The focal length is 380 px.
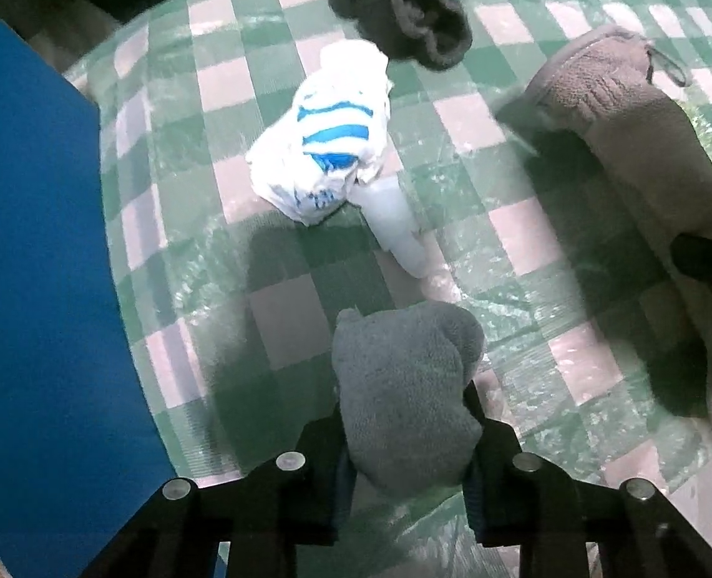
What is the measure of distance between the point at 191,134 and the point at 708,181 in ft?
0.79

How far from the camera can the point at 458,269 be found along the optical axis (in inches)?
6.79

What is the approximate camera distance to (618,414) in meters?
0.14

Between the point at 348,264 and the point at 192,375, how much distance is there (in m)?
0.09

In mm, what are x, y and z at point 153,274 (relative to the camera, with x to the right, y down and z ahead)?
(-98, -7, 166)

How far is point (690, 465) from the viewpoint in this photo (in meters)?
0.12

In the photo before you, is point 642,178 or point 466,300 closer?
point 642,178

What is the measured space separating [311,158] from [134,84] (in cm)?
15.8

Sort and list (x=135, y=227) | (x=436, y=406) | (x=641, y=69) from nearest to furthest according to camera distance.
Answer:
(x=436, y=406)
(x=641, y=69)
(x=135, y=227)

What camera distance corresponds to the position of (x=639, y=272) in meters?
0.16

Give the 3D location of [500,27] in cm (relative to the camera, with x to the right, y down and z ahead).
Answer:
(8.8, -17.2, 19.3)

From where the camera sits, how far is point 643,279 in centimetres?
16.3

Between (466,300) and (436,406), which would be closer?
(436,406)

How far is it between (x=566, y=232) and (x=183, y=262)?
0.617 ft

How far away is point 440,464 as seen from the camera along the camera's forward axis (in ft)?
0.25

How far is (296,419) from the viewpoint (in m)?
0.16

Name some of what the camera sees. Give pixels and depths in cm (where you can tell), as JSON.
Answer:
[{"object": "green checked table", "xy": [188, 169], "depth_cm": 17.4}, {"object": "blue panel", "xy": [27, 275]}, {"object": "dark rolled sock", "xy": [407, 22], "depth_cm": 15.4}, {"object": "small grey rolled sock", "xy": [405, 388], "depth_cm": 8.1}]

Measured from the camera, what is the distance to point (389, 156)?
0.599 feet
